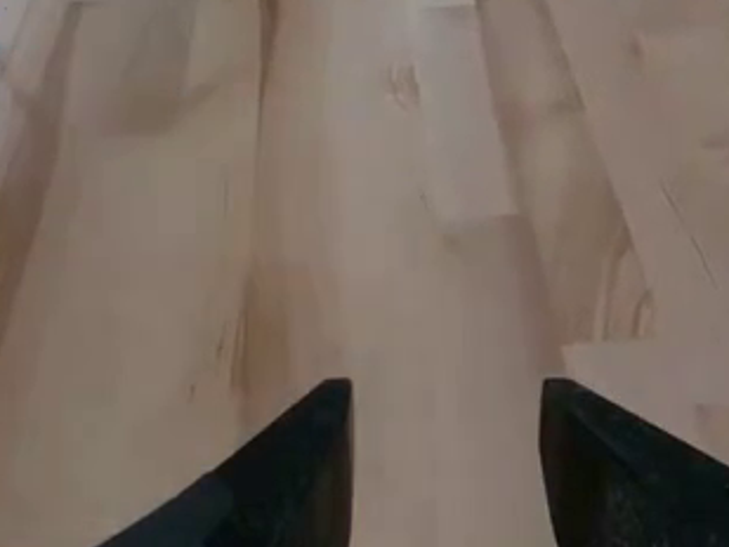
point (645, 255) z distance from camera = 35.7 centimeters.
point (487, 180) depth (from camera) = 39.6 centimeters.
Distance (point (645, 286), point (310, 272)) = 15.5 centimeters.
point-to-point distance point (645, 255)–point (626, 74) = 14.2 centimeters.
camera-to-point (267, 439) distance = 8.5 centimeters.
